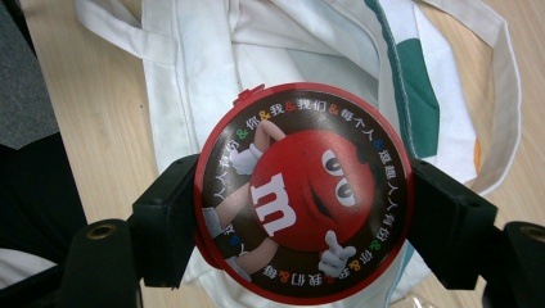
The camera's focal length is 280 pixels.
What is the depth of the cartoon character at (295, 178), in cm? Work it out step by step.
Actual size ≈ 4.0 cm
Edge pixels: (269, 262), (312, 129)
Size in pixels = √((312 - 269)² + (262 - 129)²) = 140 px
Distance = focal length × actual size / size in pixels = 280 × 4.0 / 140 = 8.0 cm
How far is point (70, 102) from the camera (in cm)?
27.3
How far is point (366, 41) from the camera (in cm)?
22.7
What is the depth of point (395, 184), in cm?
8.2
